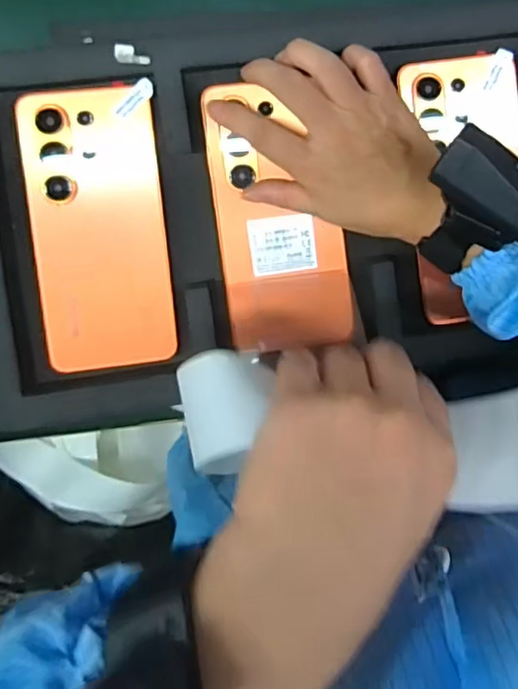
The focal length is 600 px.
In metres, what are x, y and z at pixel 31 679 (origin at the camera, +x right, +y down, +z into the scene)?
(-0.068, 0.099, 0.232)

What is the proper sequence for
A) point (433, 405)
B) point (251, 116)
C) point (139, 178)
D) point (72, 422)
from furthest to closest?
1. point (72, 422)
2. point (139, 178)
3. point (251, 116)
4. point (433, 405)

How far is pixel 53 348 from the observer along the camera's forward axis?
1.308 feet

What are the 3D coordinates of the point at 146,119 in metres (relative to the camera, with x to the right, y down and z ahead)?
(-0.070, -0.138, 0.357)

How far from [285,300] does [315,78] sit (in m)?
0.142

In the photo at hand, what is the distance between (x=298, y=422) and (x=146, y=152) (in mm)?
216

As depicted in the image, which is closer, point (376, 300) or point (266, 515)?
point (266, 515)

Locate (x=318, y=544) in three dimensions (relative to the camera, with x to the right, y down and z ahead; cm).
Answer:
(2.1, 6.2, 21.8)

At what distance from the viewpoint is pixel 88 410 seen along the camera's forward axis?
16.32 inches

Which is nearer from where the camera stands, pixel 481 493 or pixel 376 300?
pixel 481 493

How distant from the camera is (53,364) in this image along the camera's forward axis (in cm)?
39.9

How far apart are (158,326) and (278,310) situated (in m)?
0.075

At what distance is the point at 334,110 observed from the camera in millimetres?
308

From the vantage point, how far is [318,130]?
1.039ft

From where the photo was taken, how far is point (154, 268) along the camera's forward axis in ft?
1.269

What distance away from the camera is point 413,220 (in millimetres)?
332

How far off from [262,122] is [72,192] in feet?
0.420

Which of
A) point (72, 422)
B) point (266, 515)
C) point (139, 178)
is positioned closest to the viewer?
point (266, 515)

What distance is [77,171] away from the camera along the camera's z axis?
0.365 m

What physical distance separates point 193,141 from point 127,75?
54 millimetres

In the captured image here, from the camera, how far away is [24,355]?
1.301ft

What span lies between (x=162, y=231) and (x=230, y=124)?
87 mm

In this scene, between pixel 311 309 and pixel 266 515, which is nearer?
pixel 266 515
